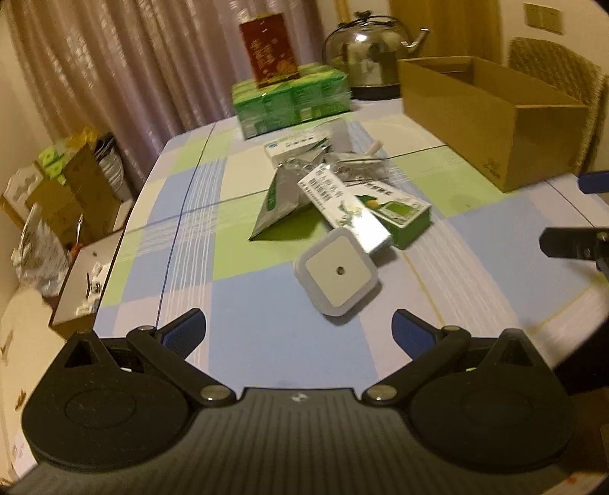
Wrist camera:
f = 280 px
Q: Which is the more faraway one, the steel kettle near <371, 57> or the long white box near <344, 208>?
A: steel kettle
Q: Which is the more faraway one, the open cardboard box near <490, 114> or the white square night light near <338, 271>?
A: open cardboard box
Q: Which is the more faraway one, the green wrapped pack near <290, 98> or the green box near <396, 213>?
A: green wrapped pack
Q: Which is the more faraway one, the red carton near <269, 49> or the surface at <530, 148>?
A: red carton near <269, 49>
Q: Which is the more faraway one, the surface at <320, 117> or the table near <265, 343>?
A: surface at <320, 117>
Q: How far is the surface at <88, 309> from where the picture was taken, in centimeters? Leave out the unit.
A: 67.8
